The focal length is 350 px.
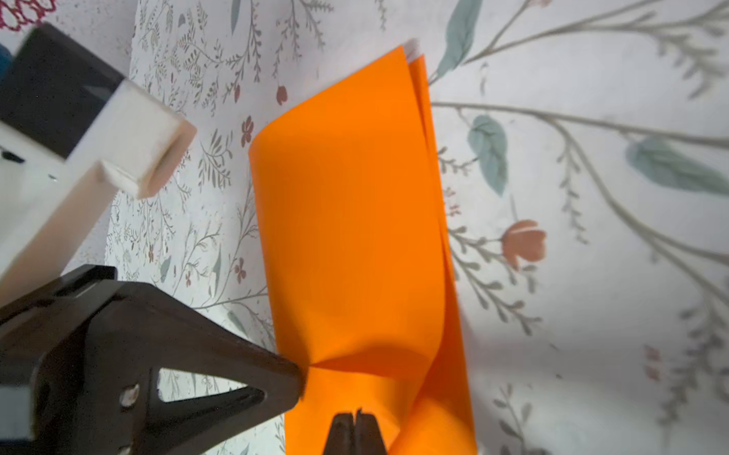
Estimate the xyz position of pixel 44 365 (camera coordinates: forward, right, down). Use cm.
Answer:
(8.3, -8.1, 3.2)

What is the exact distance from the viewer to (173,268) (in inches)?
11.37

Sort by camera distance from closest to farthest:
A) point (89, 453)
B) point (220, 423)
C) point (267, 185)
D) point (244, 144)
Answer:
point (89, 453) → point (220, 423) → point (267, 185) → point (244, 144)

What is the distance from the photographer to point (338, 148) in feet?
0.467

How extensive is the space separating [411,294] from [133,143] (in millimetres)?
101

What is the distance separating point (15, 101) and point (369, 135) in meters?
0.109

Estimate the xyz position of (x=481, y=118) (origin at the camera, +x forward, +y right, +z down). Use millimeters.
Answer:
(104, 34, -30)

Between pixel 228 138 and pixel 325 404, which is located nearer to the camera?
pixel 325 404

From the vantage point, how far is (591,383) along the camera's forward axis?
0.260 ft

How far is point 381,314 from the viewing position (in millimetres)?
123

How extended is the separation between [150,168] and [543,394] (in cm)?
13.1

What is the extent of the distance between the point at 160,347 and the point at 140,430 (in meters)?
0.037

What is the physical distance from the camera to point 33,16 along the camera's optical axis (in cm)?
45.0

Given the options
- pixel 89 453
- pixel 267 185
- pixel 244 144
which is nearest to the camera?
pixel 89 453

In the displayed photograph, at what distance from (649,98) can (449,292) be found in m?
0.065

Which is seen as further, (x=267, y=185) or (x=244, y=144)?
(x=244, y=144)

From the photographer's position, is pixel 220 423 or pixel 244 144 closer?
pixel 220 423

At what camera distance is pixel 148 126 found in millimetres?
110

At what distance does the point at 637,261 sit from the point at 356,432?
7.3 centimetres

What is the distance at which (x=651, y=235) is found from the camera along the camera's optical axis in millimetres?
74

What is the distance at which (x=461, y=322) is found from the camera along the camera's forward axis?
0.103 meters

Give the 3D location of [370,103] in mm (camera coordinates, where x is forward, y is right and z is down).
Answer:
(132, 2, -44)

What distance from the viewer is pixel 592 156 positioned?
83 millimetres
